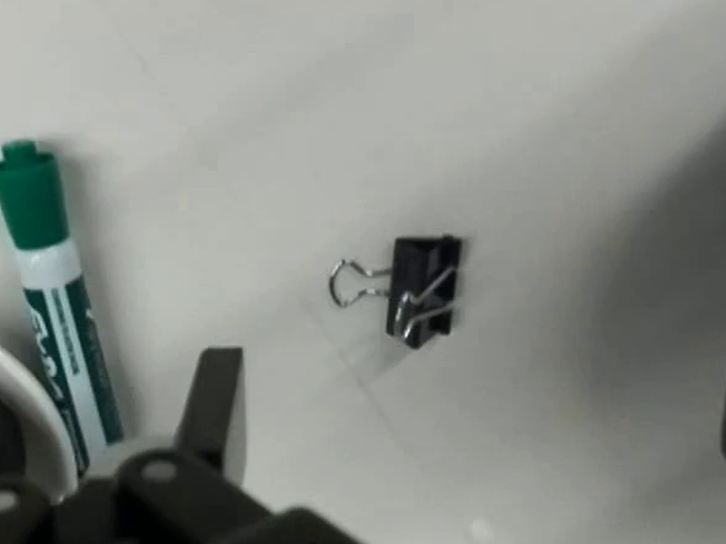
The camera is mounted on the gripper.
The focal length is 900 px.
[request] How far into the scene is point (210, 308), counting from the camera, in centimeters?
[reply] 27.8cm
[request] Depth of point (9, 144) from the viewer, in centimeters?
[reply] 23.9cm
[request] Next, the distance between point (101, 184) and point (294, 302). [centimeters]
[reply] 7.0cm
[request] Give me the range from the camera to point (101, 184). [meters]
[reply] 0.254m
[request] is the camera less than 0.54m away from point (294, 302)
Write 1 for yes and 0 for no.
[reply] 1
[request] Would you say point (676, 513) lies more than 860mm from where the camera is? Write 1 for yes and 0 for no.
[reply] 0
